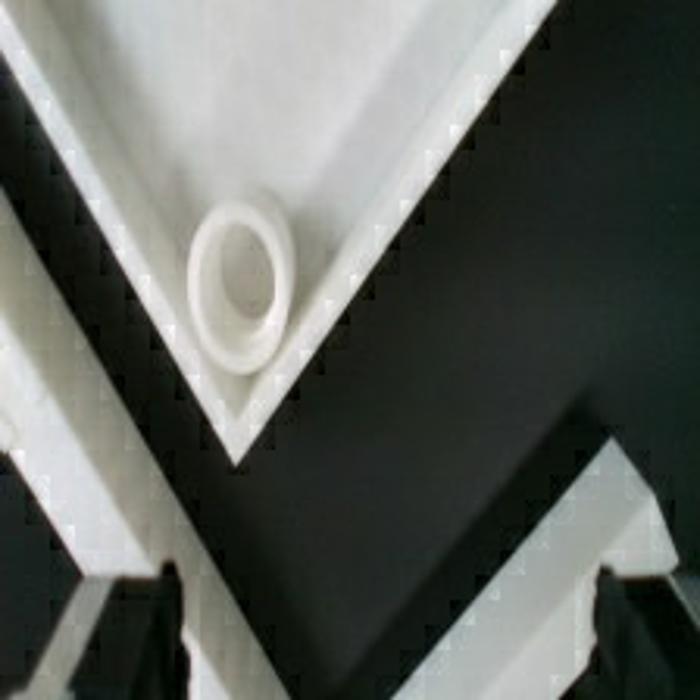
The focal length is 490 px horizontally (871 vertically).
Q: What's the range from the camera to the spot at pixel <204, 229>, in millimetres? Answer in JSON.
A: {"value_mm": 156}
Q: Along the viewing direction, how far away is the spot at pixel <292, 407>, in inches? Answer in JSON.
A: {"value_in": 7.7}
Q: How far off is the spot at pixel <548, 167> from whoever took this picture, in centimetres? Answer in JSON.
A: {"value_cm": 18.4}
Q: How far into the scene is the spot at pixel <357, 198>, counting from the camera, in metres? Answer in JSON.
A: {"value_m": 0.182}
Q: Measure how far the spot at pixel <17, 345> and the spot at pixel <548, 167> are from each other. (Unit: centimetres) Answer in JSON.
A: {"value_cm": 18.8}
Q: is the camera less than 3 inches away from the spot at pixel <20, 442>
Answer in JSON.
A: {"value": false}
